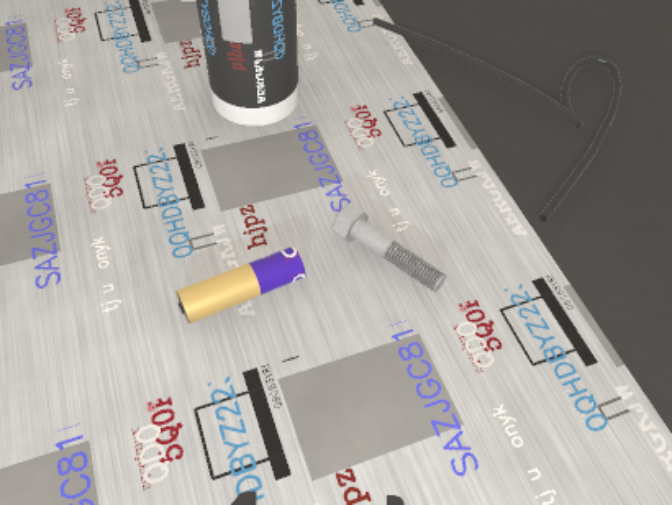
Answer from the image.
As the crow flies, the battery located at (240, 284) to the bottle located at (248, 25) is 15 cm.
As the crow flies, the spot at pixel (499, 109) to the bolt located at (384, 246) is 16 cm.
As the crow flies, the spot at pixel (515, 64) to the spot at pixel (72, 373) is 36 cm.
As the crow flies, the spot at pixel (307, 181) to the spot at pixel (61, 312) is 16 cm.
As the crow flies, the spot at pixel (289, 220) to the spot at pixel (520, 299) is 14 cm.
The depth at the bolt located at (384, 246) is 35 cm.
From the viewpoint of this photo, the battery located at (240, 284) is 33 cm away.
The distance from the camera to the bottle located at (248, 25) is 36 cm.
